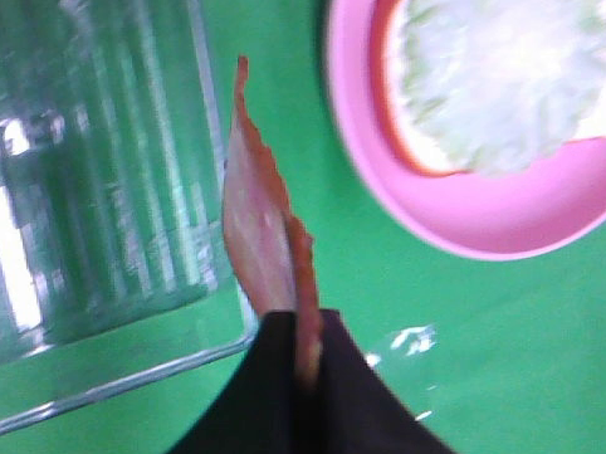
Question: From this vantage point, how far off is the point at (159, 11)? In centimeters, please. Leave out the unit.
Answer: 26.1

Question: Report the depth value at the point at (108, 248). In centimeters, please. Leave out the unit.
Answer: 27.8

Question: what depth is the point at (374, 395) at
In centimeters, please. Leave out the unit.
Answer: 8.7

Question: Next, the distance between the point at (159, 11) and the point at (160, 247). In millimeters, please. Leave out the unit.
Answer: 104

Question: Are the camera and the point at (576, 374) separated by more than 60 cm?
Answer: no

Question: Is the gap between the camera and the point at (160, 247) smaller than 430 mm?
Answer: yes

